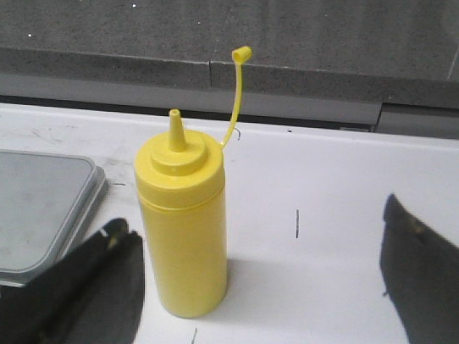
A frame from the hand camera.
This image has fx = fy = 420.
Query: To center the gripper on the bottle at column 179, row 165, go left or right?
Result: left
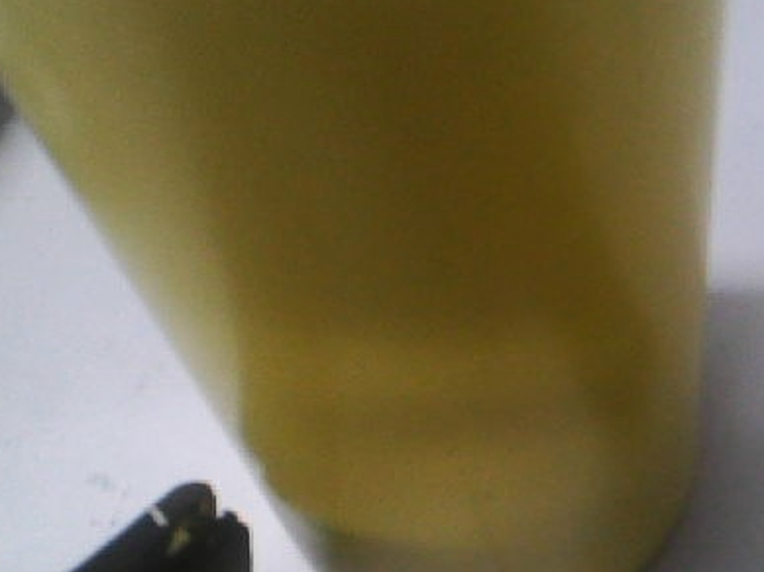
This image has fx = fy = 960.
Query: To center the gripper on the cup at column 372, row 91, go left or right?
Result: left
